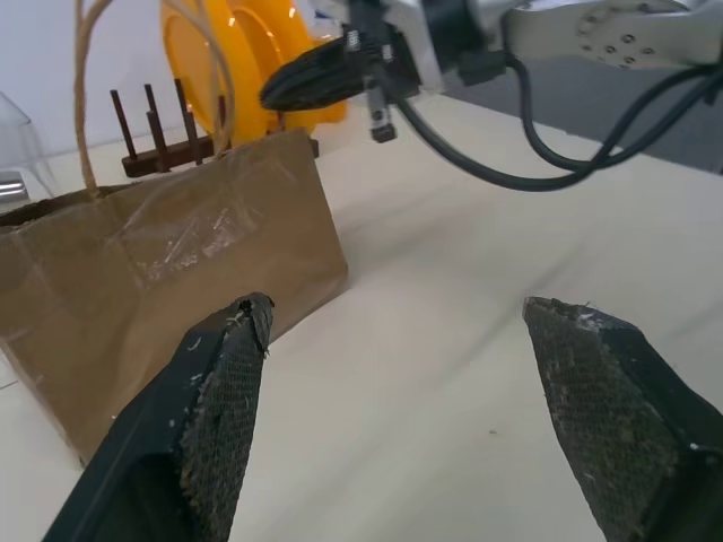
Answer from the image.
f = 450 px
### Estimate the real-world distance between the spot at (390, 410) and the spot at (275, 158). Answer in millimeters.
~178 millimeters

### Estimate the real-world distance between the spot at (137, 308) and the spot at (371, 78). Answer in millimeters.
~181 millimeters

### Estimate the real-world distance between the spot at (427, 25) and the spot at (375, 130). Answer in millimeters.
~62 millimeters

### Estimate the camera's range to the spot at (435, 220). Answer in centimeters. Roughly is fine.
44 centimeters or so.

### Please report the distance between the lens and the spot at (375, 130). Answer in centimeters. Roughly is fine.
About 25 centimeters.

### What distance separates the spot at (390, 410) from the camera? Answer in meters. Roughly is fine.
The depth is 0.27 meters.

